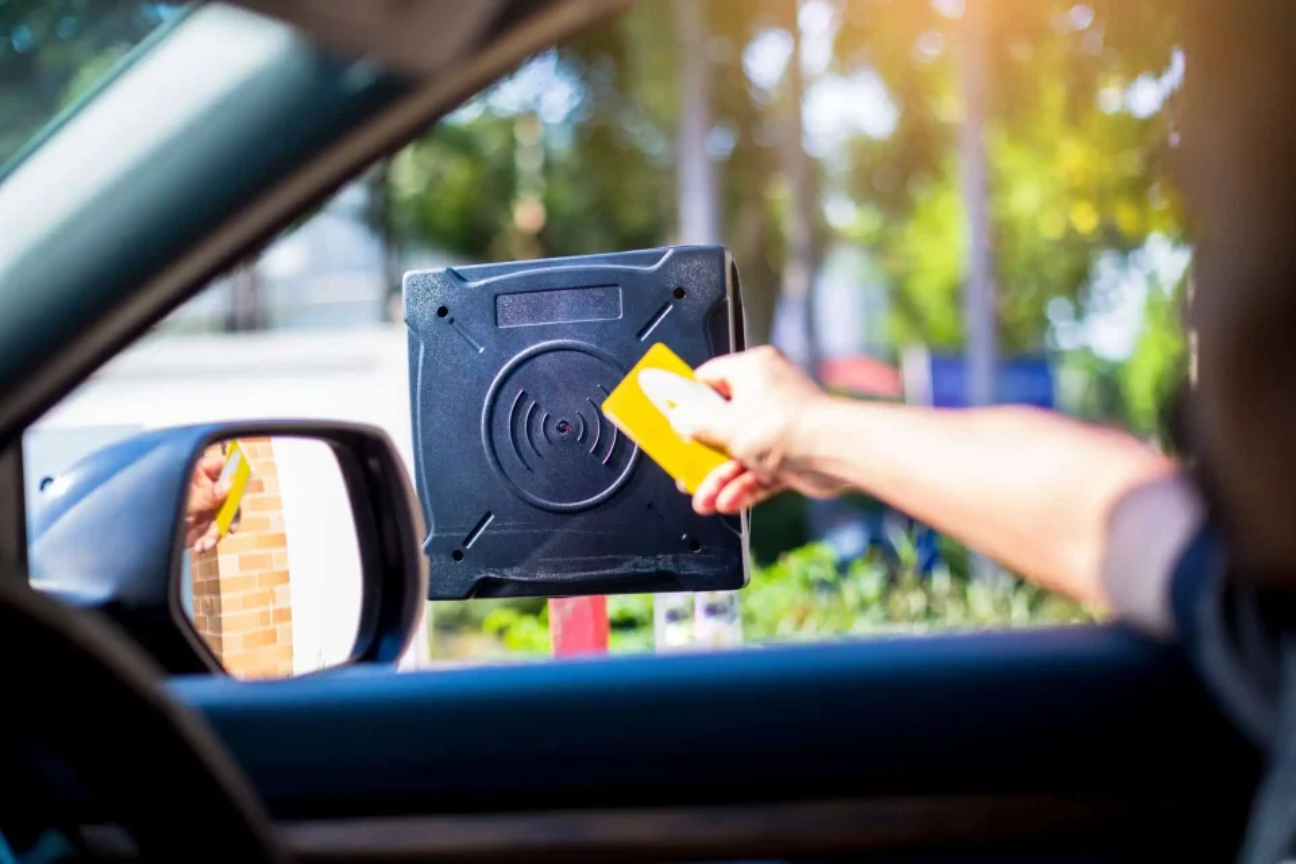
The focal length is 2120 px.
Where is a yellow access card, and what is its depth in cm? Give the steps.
Location: (655, 411)
Edge pixels: (639, 361), (697, 489)
Size in the image = sqrt((697 - 639)^2 + (489 - 361)^2) = 141 px
Physical size ≈ 7.8 cm
Depth = focal length * physical size / size in the image = 2120 * 7.8 / 141 = 117.3 cm
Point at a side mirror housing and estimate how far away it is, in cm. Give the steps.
Location: (242, 548)
Edge pixels: (31, 532), (425, 562)
Size in the image = sqrt((425 - 31)^2 + (562 - 532)^2) = 395 px
Physical size ≈ 22.3 cm
Depth = focal length * physical size / size in the image = 2120 * 22.3 / 395 = 119.7 cm
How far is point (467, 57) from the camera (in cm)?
88.5
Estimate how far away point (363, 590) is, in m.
1.235
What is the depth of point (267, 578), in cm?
122.7
